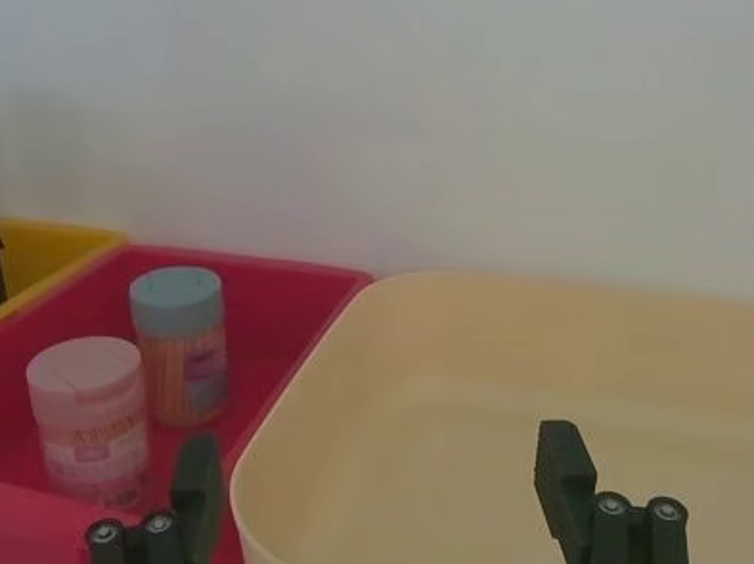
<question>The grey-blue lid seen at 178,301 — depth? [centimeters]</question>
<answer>38.9</answer>
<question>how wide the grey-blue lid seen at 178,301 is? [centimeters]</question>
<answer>4.7</answer>
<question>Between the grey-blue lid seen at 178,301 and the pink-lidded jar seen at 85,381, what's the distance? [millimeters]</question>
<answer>82</answer>
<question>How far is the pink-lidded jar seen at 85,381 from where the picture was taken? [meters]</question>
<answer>0.318</answer>
